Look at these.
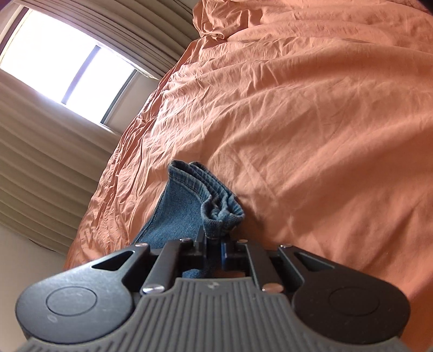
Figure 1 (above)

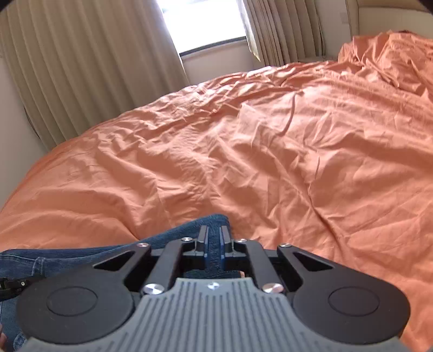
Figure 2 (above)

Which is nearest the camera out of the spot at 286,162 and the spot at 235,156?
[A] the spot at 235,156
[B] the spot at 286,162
B
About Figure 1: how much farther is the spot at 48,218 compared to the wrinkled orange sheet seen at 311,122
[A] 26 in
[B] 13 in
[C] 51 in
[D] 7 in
C
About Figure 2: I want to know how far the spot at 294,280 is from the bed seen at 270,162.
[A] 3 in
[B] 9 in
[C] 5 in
B
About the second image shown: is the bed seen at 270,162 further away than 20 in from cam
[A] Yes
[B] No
B
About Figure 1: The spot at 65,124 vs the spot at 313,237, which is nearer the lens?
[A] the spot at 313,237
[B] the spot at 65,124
A
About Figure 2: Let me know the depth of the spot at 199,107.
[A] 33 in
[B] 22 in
B
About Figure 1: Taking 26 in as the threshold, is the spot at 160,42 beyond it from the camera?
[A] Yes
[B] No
A
